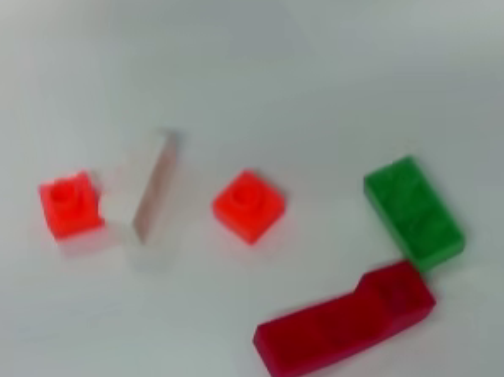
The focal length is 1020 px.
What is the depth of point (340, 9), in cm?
33.7
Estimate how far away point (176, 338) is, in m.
0.29
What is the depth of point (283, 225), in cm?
30.2
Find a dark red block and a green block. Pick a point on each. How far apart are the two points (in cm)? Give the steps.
Dark red block: at (344, 320), depth ≈ 27.6 cm
Green block: at (415, 210), depth ≈ 28.8 cm
Difference in the image plane ≈ 3.7 cm
Depth difference = 28.8 − 27.6 = 1.2 cm
Distance = √(difference in the image plane² + depth difference²) = √(3.7² + 1.2²) = 3.9 cm
